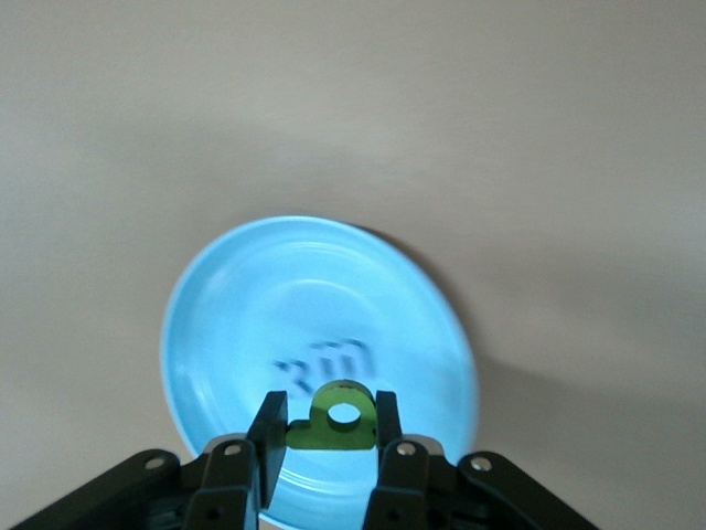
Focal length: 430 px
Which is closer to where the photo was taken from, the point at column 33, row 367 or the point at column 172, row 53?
The point at column 172, row 53.
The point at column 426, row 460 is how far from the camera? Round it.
About 0.11 m.
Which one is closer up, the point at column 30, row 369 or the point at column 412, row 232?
The point at column 412, row 232.
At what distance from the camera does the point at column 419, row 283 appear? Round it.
About 0.23 m.
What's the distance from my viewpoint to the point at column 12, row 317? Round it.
About 0.36 m.
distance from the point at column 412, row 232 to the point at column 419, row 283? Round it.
About 0.03 m.
